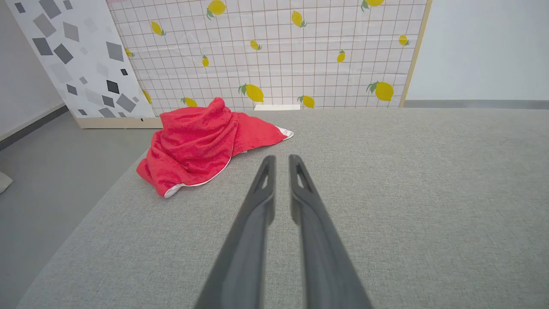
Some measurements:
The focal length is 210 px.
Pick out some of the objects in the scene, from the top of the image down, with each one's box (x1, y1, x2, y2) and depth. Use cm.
1. lemon print board: [110, 0, 431, 115]; 86.1 cm
2. red cloth: [136, 98, 287, 197]; 30.8 cm

